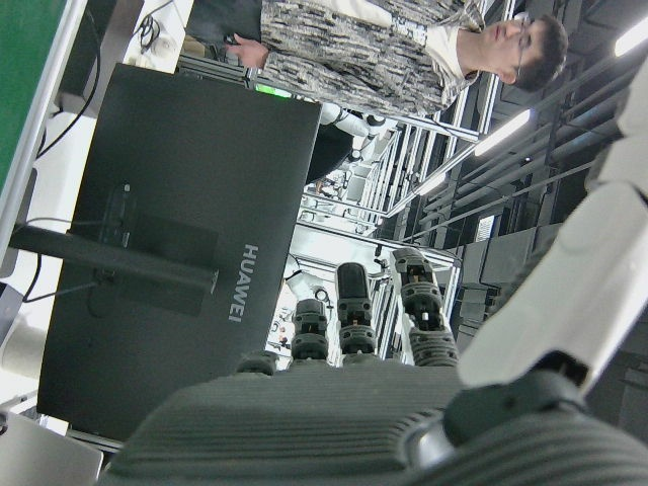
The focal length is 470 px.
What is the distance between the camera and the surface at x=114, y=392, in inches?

27.1in

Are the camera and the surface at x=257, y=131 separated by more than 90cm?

no

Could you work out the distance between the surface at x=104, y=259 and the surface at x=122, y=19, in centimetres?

49.8cm

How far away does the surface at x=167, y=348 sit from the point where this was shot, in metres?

0.677m

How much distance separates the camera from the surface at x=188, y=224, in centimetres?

66.8cm

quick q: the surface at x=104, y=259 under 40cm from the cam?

no

